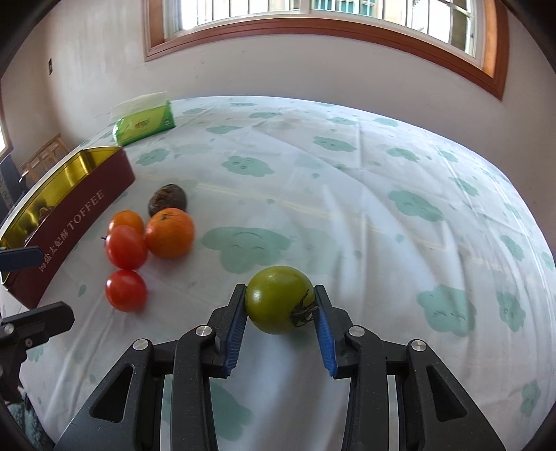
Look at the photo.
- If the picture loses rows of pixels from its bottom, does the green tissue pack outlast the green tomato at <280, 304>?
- yes
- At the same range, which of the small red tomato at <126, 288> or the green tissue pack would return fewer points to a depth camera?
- the small red tomato
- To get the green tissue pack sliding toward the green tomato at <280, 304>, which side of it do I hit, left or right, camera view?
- left
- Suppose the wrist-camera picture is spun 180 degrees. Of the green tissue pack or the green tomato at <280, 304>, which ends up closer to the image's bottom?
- the green tissue pack
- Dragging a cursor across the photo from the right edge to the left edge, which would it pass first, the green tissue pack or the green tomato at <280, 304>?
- the green tomato
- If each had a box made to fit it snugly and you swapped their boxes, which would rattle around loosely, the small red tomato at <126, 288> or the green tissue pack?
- the small red tomato
